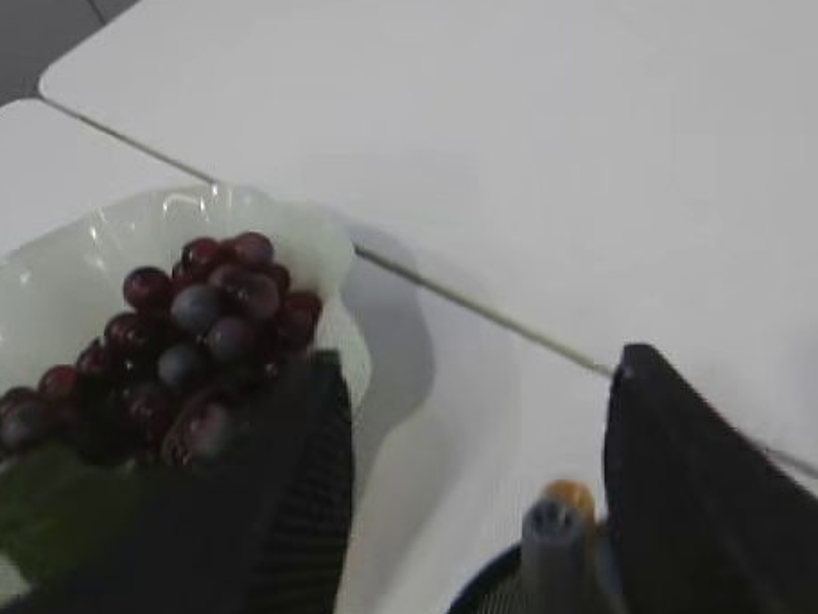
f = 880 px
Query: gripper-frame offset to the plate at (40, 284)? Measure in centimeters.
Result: Left 20.3 centimetres / down 14.5 centimetres / forward 27.4 centimetres
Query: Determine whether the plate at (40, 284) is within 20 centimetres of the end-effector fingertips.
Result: Nope
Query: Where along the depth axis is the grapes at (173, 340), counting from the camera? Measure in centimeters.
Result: About 35.4 centimetres
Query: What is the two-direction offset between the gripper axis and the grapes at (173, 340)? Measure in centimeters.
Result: Left 11.7 centimetres / down 12.9 centimetres
